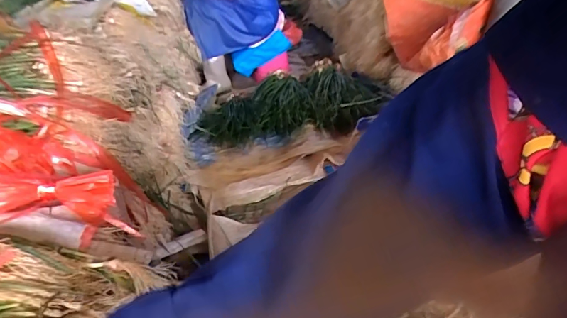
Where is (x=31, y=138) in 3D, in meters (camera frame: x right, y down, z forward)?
(-0.444, -0.036, 0.735)

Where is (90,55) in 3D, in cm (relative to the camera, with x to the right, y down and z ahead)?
(-40.8, -22.0, 88.2)

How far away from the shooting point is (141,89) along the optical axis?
3.359ft

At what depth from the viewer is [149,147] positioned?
1.07 metres

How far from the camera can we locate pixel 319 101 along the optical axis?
171.3cm

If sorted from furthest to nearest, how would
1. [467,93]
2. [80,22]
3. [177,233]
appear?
[177,233], [80,22], [467,93]

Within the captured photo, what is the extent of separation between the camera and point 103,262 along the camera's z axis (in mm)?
579

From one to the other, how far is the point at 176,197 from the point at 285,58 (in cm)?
169.1

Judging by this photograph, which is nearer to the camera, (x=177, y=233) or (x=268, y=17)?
(x=177, y=233)

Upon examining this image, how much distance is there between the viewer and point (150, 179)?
1057 mm

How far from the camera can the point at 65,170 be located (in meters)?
0.77

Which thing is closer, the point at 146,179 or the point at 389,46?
the point at 146,179

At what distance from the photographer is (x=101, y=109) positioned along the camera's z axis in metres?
0.83

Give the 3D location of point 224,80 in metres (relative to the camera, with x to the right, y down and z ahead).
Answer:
(-0.334, -0.447, 2.372)

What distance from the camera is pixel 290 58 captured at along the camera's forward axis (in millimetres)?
2802

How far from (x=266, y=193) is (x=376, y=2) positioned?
118.9 cm

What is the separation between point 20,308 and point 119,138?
0.44 metres

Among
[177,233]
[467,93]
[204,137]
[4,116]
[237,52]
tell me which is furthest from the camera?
[237,52]

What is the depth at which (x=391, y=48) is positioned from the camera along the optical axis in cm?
192.8

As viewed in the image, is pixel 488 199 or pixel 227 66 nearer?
pixel 488 199

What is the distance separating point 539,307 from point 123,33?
118.4 cm

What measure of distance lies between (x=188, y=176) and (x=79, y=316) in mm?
774

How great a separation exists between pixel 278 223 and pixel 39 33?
2.512 feet
